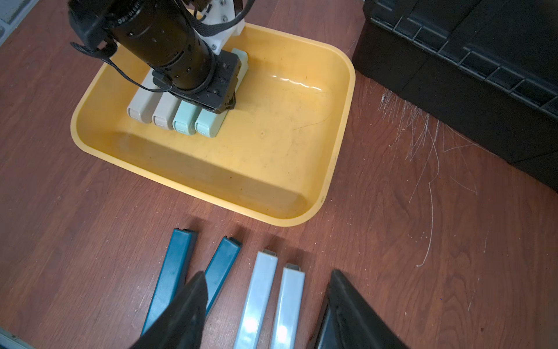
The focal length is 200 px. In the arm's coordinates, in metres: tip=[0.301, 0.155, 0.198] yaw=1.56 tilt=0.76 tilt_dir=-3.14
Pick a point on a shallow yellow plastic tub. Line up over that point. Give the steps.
Shallow yellow plastic tub: pixel (341, 126)
Going straight down, the gripper lands at: (273, 255)
Error right in the picture ≈ 0.084 m
Error up in the picture ≈ 0.144 m
Picture right, in the arm's axes = (cos(yaw), sin(yaw)) = (cos(1.56), sin(1.56)) = (0.011, 1.000)
Picture up, in the arm's axes = (-sin(yaw), cos(yaw)) = (-1.000, 0.011)
Move = error right · picture right + error up · picture up = 0.084 · (0.011, 1.000) + 0.144 · (-1.000, 0.011) = (-0.143, 0.086) m
Goal = tip + move = (0.301, 0.155) + (-0.143, 0.086) = (0.158, 0.241) m
Distance to move = √((-0.143)² + 0.086²) = 0.167 m
Lined up before moving (within 0.02 m)? 0.167 ≥ 0.02, so no
